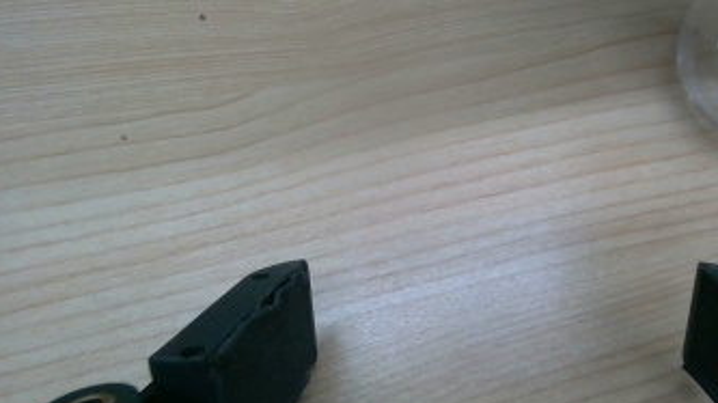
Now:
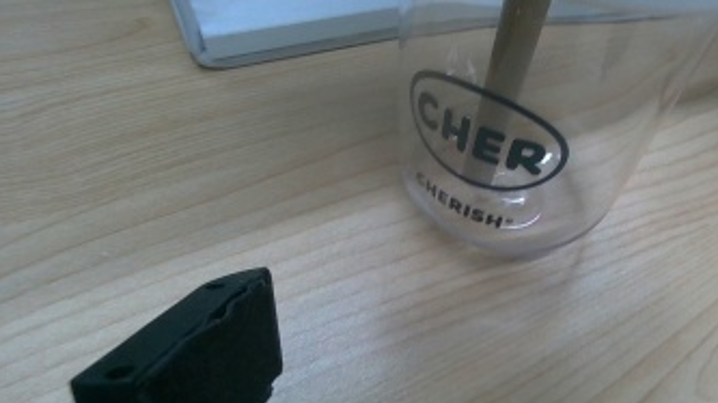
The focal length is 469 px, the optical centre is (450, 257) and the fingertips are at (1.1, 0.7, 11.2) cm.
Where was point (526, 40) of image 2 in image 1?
out of view
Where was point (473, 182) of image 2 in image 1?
out of view
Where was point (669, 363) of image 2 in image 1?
out of view
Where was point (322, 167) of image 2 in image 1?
[579, 62]
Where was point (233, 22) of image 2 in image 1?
out of view
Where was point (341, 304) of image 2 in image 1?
[608, 193]
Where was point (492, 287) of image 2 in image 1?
out of view
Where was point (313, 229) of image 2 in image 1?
[577, 119]
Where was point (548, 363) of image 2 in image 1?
out of view
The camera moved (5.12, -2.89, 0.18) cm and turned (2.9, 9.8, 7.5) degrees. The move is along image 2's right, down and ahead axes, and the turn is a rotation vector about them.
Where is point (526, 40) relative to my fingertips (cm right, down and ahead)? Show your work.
Same point in image 1: out of view, so can't triangulate
Estimated depth ≈ 9.2 cm
Right of the camera = (x − centre x) × depth / focal length = (526 − 450) × 9.2 / 469 = 1.5 cm
Down from the camera = (y − centre y) × depth / focal length = (40 − 257) × 9.2 / 469 = -4.3 cm
Offset = (right, down, depth) − fingertips = (1.5, -4.3, 9.2) − (1.1, 0.7, 11.2) = (0.4, -5.0, -2.0) cm
Is that point where the fingertips would close? no
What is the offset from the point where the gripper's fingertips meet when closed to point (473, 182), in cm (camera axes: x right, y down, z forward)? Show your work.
Same point in image 1: out of view, so can't triangulate
Estimated depth ≈ 11.8 cm
Right of the camera = (x − centre x) × depth / focal length = (473 − 450) × 11.8 / 469 = 0.6 cm
Down from the camera = (y − centre y) × depth / focal length = (182 − 257) × 11.8 / 469 = -1.9 cm
Offset = (right, down, depth) − fingertips = (0.6, -1.9, 11.8) − (1.1, 0.7, 11.2) = (-0.5, -2.6, 0.6) cm
Is that point where the fingertips would close? no
